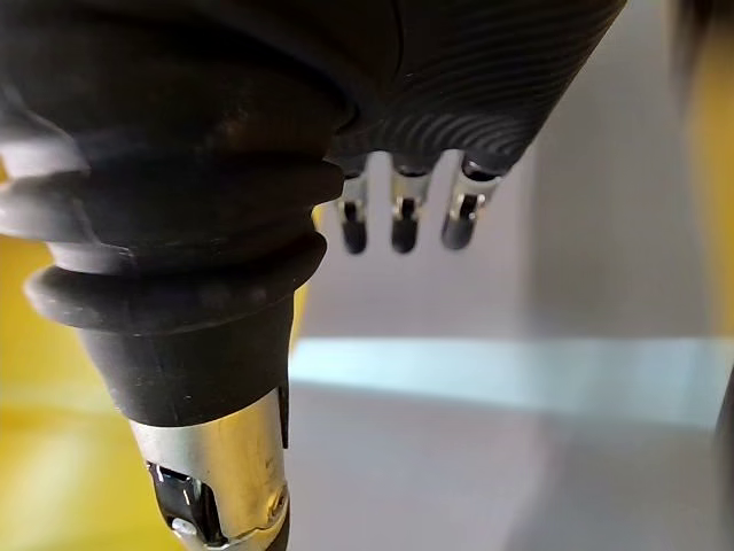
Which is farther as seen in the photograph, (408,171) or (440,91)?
(408,171)

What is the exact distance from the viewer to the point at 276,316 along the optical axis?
0.240ft

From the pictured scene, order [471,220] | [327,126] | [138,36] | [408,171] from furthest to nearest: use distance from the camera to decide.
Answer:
[471,220], [408,171], [327,126], [138,36]

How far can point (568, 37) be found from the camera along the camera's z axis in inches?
2.41

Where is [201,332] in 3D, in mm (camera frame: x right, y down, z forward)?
(-29, 8, 64)

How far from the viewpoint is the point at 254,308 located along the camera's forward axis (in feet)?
0.209

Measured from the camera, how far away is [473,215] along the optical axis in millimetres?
181

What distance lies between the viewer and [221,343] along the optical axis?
0.223 feet

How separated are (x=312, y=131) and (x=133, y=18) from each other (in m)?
0.026

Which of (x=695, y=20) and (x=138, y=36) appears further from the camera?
(x=695, y=20)

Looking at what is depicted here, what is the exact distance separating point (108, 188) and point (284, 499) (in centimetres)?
9.7

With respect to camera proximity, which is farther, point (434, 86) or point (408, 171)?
point (408, 171)

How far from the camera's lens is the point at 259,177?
52 millimetres

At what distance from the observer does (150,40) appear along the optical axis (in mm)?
40

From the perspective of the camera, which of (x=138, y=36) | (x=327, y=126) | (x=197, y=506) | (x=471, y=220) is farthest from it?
(x=471, y=220)

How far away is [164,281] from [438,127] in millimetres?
71

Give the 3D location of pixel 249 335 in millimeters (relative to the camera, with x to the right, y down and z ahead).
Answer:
(-22, 9, 70)

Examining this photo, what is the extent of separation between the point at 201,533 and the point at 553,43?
13.8cm

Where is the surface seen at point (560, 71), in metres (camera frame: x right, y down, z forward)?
(0.041, -0.044, 0.070)

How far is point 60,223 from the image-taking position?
50mm

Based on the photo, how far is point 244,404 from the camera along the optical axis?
81 mm
